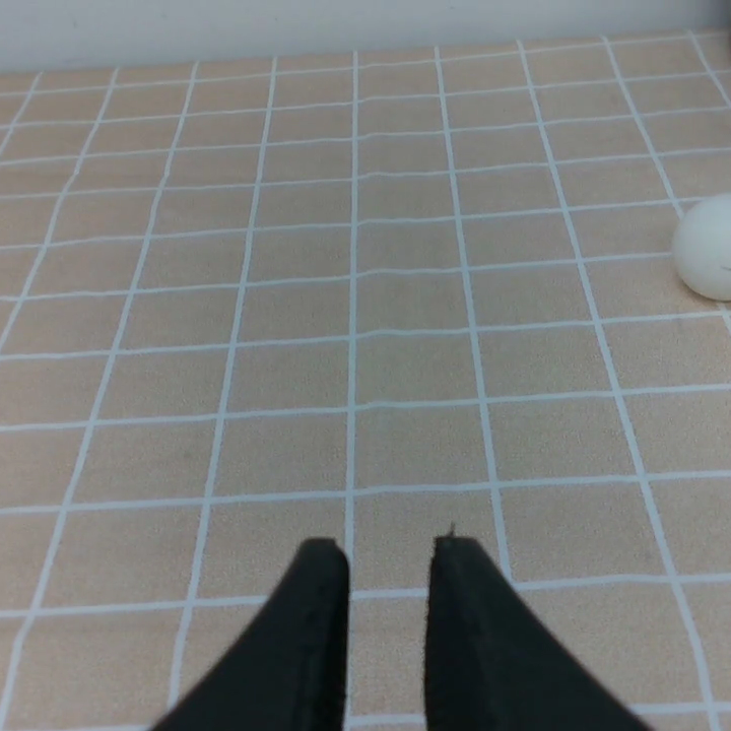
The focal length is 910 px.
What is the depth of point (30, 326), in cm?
38.1
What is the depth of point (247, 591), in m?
0.28
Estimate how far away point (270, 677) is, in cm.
8.2
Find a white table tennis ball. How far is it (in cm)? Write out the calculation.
Location: (727, 242)
Edge pixels: (729, 194), (729, 300)
Span in the image = 300 - 194 = 106 px
Actual span ≈ 3.9 cm
Depth = focal length * actual span / span in the image = 910 * 3.9 / 106 = 33.5 cm
